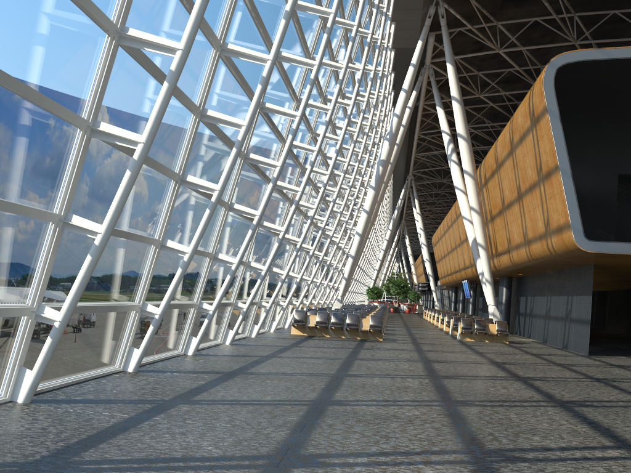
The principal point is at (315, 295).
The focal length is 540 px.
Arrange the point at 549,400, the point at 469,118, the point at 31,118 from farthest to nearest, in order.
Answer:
the point at 469,118 → the point at 549,400 → the point at 31,118

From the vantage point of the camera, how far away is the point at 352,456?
198 inches

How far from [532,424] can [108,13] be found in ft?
23.0

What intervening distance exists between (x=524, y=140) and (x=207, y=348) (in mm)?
11866

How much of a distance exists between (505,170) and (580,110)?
10.2 feet

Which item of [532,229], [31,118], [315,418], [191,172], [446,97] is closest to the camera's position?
[31,118]

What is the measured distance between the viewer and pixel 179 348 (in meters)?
11.6

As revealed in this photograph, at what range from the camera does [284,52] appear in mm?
11475

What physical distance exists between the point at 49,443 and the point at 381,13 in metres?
21.9

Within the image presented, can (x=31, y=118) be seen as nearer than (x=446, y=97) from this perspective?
Yes

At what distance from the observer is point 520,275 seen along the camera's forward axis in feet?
89.5

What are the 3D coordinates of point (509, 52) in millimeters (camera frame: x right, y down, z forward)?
(12197, -15328, 34192)

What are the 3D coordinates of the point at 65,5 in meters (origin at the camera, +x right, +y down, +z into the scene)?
(-2.49, -2.88, 5.40)

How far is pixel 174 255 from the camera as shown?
9.86 metres

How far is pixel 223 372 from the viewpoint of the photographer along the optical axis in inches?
375

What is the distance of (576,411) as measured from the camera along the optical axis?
7.91 meters

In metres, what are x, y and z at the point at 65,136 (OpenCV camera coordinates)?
(-2.77, -1.76, 6.00)

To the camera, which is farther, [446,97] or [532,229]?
[446,97]

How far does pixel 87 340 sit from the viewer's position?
7828mm

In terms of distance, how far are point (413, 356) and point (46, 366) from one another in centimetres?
971

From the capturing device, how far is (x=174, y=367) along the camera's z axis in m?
9.74

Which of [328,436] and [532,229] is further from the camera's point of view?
[532,229]

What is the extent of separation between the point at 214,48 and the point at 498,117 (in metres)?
43.2
